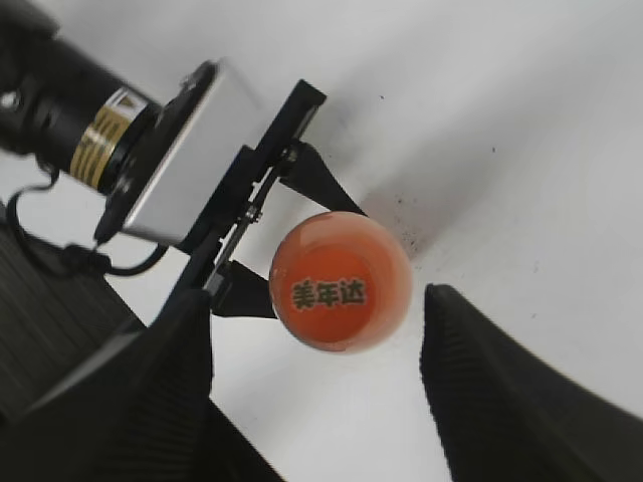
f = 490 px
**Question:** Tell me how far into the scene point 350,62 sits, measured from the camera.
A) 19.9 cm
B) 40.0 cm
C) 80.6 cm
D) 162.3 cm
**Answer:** B

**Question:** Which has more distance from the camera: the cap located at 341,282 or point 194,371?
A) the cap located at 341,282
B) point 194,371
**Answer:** A

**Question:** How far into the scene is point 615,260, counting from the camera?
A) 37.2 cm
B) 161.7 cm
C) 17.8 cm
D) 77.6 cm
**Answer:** A

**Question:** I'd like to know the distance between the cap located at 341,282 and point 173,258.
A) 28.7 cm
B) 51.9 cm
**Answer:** A

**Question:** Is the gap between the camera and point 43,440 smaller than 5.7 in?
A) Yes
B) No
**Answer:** A

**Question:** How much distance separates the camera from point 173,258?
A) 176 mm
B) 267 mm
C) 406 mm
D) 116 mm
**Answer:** C

